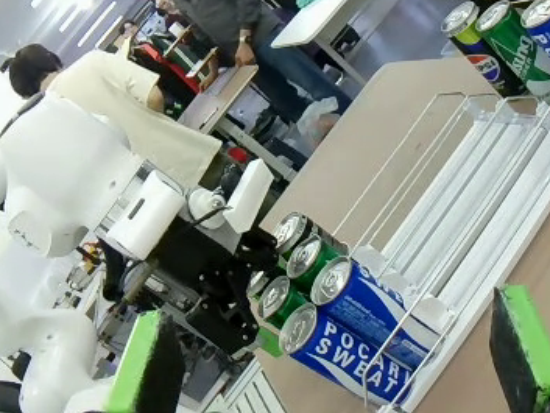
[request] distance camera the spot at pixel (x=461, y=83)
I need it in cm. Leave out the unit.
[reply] 83.0
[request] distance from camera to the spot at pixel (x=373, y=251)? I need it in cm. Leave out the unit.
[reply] 68.0
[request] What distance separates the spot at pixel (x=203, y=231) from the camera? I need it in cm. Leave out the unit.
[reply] 50.4
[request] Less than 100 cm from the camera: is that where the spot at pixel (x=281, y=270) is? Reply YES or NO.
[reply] YES
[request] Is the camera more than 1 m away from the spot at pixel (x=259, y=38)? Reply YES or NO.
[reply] YES
